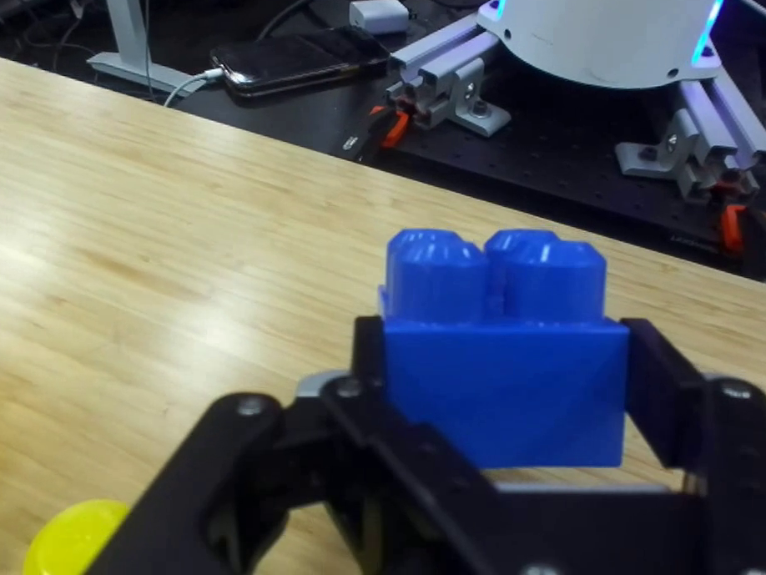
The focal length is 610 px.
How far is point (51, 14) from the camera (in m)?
1.98
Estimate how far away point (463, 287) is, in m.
0.15
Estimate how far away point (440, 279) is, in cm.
15.1
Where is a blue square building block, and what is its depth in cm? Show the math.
Position in the image: (506, 392)
Edges: (385, 349), (627, 349)
Size in the image = 627 − 385 = 242 px
Actual size ≈ 6.0 cm
Distance = focal length × actual size / size in the image = 610 × 6.0 / 242 = 15.1 cm
